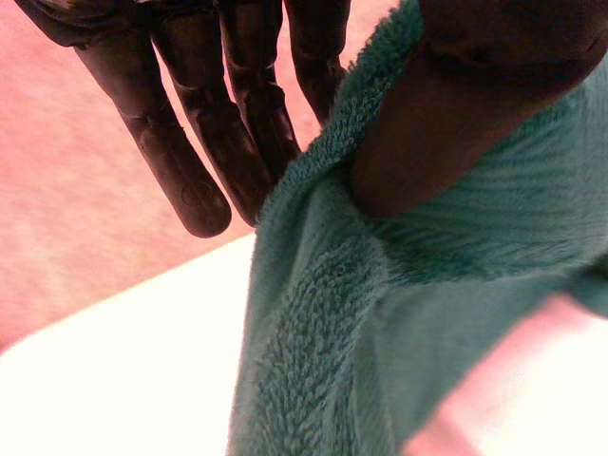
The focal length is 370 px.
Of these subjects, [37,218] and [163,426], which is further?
[37,218]

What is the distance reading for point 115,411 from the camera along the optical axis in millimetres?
361

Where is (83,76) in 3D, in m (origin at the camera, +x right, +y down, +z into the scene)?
(-0.346, -0.242, 0.576)

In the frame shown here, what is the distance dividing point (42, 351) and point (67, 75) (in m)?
0.426

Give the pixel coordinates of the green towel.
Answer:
(380, 314)

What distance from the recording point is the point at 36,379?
48.7 centimetres

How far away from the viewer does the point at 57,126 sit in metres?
0.582

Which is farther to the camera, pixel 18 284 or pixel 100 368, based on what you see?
pixel 18 284

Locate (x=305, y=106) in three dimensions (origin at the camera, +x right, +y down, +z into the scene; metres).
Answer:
(0.001, -0.233, 0.698)

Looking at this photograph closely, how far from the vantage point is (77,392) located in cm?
42.0

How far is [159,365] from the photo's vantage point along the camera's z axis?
410mm

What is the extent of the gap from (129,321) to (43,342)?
0.177 metres

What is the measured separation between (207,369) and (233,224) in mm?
375

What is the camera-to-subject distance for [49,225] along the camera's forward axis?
0.615 meters

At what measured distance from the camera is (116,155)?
2.032 feet

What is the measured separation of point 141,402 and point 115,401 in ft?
0.128

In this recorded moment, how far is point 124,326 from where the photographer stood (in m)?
0.536

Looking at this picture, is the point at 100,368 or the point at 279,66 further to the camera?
the point at 279,66
